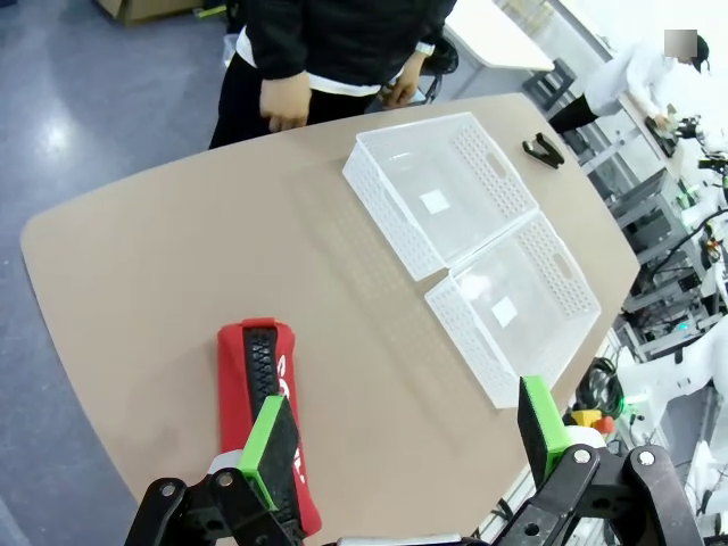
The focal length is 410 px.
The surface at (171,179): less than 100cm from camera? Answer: yes
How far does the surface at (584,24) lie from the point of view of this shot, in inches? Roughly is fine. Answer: It's roughly 106in from the lens.
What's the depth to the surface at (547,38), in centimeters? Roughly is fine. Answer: That's 304cm.
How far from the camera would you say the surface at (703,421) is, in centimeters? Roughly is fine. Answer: About 246cm from the camera.
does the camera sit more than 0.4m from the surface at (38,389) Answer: yes
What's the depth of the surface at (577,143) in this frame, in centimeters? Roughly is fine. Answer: Approximately 309cm.
